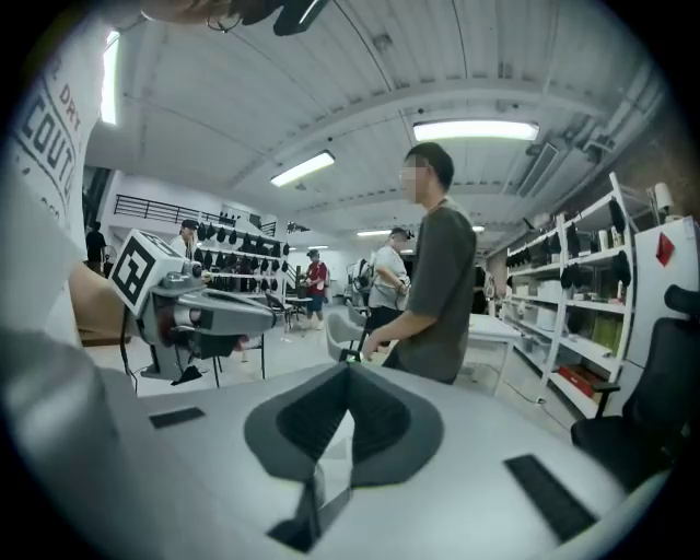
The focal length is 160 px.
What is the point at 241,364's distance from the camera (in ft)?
4.924

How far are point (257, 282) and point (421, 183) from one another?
328.8cm

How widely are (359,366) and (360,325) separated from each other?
1903 millimetres

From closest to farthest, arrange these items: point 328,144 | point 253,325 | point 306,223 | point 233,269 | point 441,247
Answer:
point 253,325
point 441,247
point 328,144
point 233,269
point 306,223

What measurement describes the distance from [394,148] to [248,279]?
325.3cm

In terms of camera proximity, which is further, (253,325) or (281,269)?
(281,269)

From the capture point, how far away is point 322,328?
3214 mm

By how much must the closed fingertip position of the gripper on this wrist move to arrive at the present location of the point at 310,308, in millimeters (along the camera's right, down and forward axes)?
(-804, 473, 2915)

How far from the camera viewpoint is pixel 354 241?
16.386 feet

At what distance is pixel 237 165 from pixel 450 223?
3.319m

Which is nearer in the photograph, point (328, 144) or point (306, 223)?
point (328, 144)

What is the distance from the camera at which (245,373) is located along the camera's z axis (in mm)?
1377

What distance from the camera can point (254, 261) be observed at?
2917 millimetres

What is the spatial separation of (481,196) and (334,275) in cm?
424.9

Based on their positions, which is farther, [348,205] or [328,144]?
[348,205]

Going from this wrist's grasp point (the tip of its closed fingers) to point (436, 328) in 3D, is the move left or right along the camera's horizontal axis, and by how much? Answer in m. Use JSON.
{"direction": "right", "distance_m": 0.273}

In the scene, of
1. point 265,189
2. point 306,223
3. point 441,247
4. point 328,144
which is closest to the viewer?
point 441,247

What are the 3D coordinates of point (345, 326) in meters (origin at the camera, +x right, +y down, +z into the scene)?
(-0.069, 0.394, 1.395)

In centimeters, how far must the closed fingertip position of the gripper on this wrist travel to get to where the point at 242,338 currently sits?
13.5

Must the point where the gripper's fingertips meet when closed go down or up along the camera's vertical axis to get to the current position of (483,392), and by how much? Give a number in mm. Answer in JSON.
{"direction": "down", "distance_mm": 1119}

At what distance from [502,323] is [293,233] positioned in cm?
523.6

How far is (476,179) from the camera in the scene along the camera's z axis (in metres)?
2.120

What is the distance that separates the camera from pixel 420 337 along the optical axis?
0.512m

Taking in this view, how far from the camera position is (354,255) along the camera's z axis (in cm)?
502.0

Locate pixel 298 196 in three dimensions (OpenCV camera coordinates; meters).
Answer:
(-1.215, -1.878, 3.298)

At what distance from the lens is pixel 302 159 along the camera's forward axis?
6.980 feet

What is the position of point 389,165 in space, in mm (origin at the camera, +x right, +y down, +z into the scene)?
(576, -1810, 2233)
